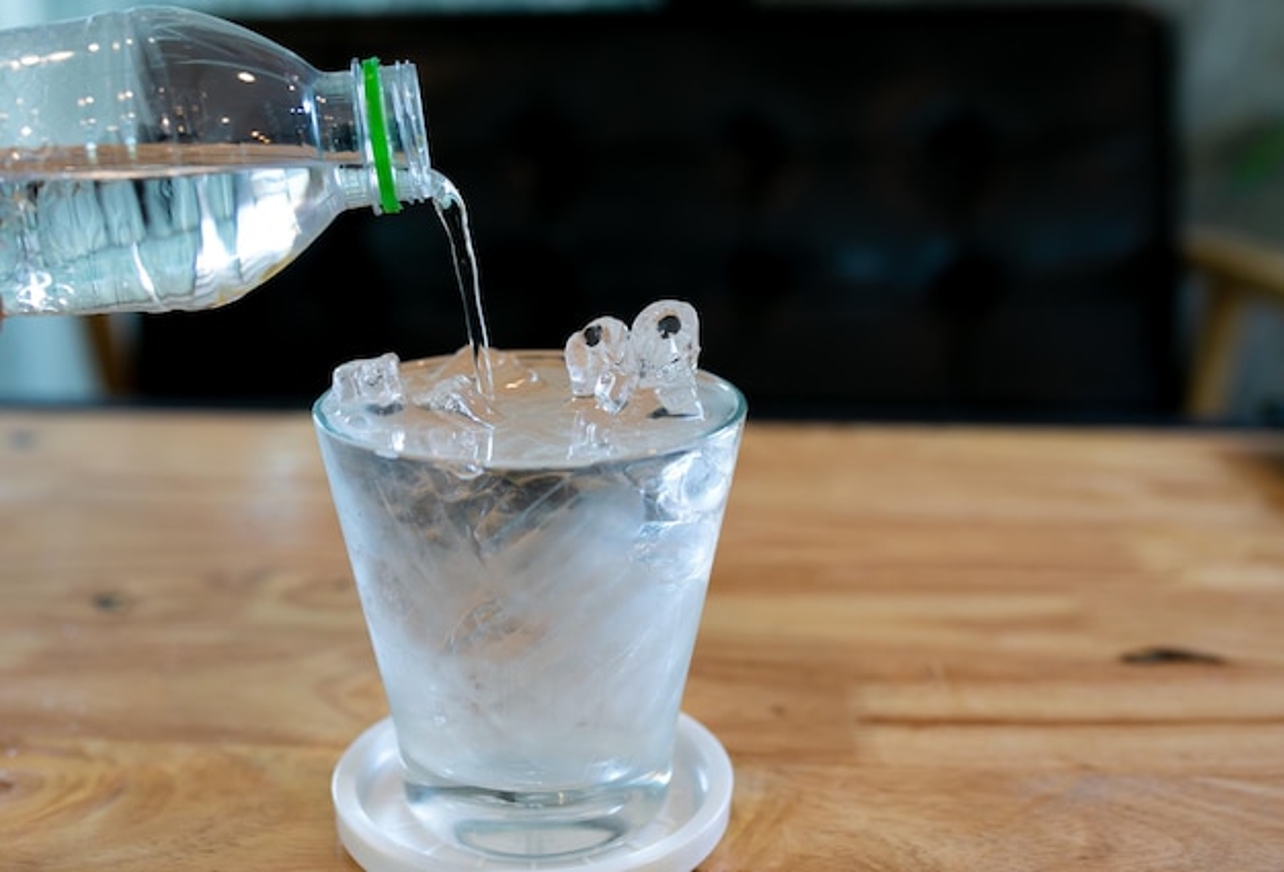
What would the green bottle cap at pixel x=380, y=136 measure tip to tip?
[A] 0.055 m [B] 0.033 m [C] 0.019 m
Answer:
B
Longest visible extent of the glass base at pixel x=536, y=817?
[A] 0.070 m [B] 0.048 m
Answer:
B
How long is the bottle neck at pixel x=378, y=134 at its longest point?
[A] 0.033 m [B] 0.059 m
Answer:
A
How far does the glass base at pixel x=536, y=817 lie from the point of view of this shot?
[A] 0.420 m [B] 0.597 m [C] 0.295 m [D] 0.208 m
Answer:
A
The ice cube at pixel x=669, y=353 — real length?
Answer:
0.024 m.
